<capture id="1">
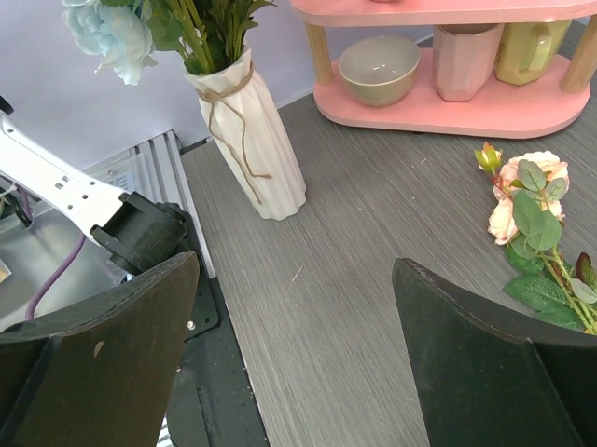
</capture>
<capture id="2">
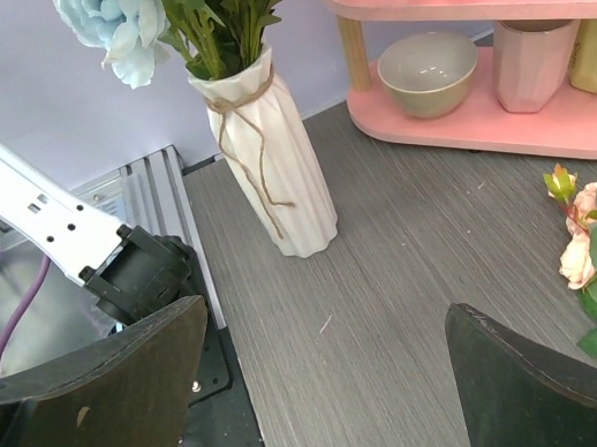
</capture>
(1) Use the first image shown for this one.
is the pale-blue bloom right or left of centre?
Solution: left
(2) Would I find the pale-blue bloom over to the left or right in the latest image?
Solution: left
